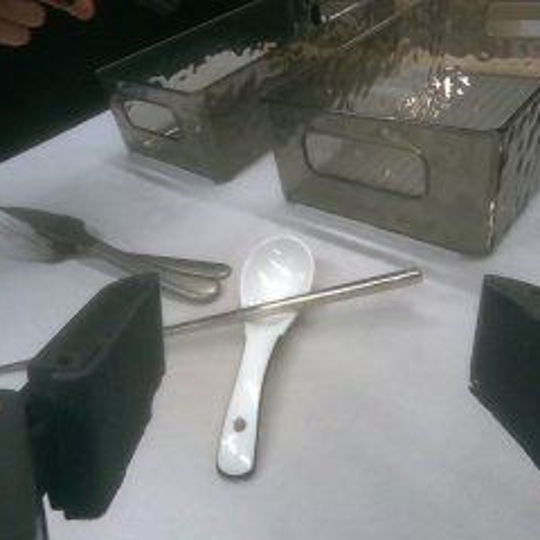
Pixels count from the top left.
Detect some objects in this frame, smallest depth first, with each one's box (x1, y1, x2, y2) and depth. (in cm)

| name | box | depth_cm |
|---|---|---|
| white spoon | [218, 236, 315, 477] | 27.9 |
| transparent gray plastic bin | [97, 0, 405, 182] | 35.3 |

